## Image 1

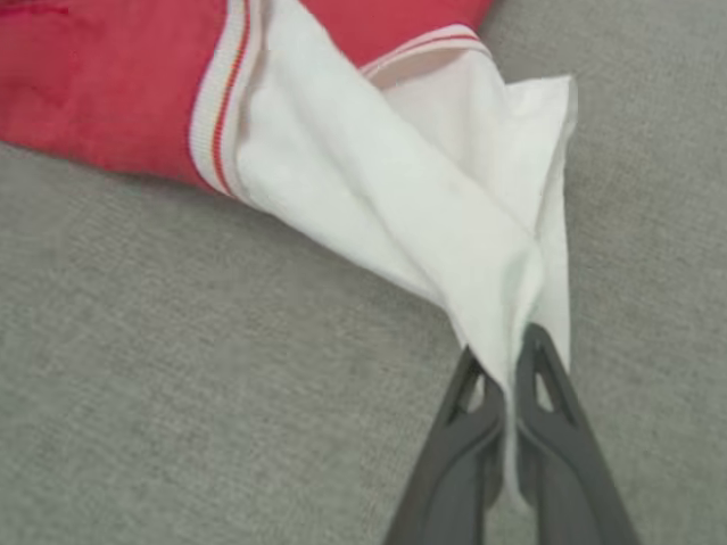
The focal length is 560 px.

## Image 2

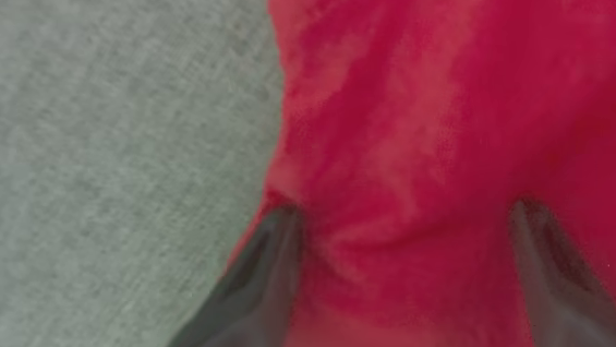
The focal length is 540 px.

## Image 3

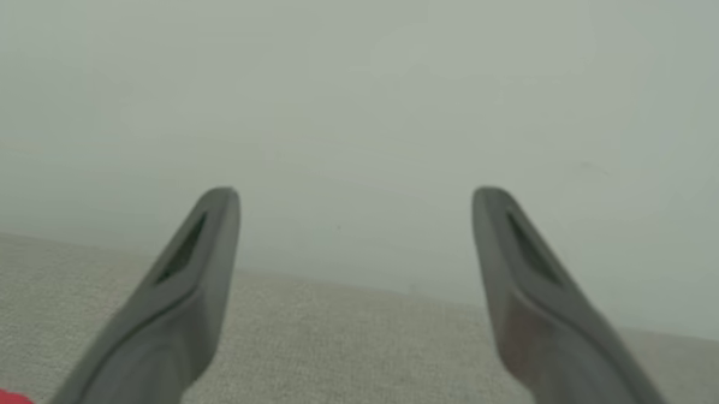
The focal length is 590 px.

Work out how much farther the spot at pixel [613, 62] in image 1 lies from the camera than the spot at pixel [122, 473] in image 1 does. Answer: 2.6 inches, approximately.
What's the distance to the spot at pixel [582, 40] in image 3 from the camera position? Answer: I'd estimate 20.0 inches.
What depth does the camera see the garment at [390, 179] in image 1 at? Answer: The camera is 5.3 inches from the garment at [390, 179] in image 1.
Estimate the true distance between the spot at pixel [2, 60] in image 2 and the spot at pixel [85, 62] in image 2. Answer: I get 0.6 inches.
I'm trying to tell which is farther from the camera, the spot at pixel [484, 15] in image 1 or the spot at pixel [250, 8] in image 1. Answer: The spot at pixel [484, 15] in image 1, by depth.
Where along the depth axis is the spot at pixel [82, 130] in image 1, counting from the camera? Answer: Approximately 7.9 inches.
